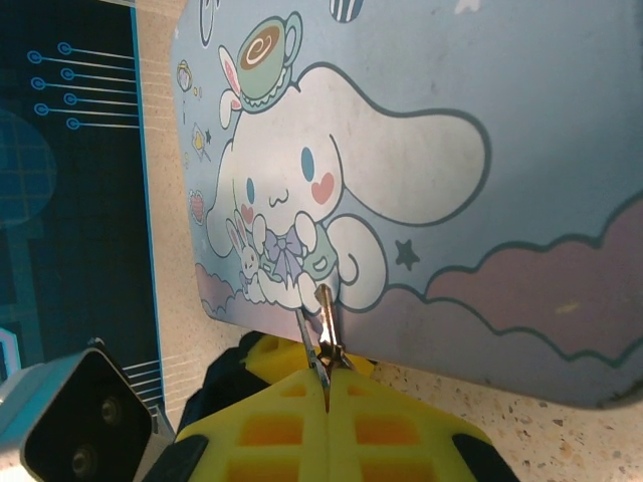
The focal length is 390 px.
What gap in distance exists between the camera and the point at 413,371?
17.8 centimetres

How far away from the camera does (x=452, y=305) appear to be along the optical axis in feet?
0.24

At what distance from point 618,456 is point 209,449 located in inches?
4.70

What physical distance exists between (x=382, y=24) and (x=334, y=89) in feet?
0.06

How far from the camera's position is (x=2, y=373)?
2.002 feet

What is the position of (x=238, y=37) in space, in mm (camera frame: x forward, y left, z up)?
(125, 27, 67)

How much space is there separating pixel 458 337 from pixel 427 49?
53 millimetres

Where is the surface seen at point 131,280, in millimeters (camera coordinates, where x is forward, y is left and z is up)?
(696, 341, -63)

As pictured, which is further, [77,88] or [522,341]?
[77,88]

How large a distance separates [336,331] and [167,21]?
476mm

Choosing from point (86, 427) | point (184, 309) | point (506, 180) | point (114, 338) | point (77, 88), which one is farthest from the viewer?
point (114, 338)

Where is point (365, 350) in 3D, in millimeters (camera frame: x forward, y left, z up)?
(97, -10, -26)

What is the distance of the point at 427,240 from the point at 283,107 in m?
0.06

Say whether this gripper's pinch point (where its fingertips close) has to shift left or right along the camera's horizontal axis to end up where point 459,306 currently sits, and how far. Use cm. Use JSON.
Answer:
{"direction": "right", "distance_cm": 2.4}

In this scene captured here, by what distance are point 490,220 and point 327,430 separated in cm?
4.4

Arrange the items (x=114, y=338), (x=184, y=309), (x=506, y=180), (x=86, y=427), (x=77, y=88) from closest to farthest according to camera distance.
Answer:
(x=506, y=180)
(x=86, y=427)
(x=184, y=309)
(x=77, y=88)
(x=114, y=338)

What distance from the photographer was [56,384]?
0.12 meters

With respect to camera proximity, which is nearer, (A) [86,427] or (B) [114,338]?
(A) [86,427]

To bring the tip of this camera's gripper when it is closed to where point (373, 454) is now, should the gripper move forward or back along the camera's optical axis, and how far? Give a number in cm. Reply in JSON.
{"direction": "back", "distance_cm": 3.4}

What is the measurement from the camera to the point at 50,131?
1.963ft

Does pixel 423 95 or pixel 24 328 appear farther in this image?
pixel 24 328

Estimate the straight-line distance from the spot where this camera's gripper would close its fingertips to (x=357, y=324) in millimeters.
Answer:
17

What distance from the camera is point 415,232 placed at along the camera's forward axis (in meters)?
0.08

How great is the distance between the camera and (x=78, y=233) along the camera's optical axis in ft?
2.10

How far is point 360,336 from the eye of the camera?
0.10m

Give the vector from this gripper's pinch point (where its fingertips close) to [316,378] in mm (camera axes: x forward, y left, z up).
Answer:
(-8, 3, 6)

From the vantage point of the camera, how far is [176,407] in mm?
606
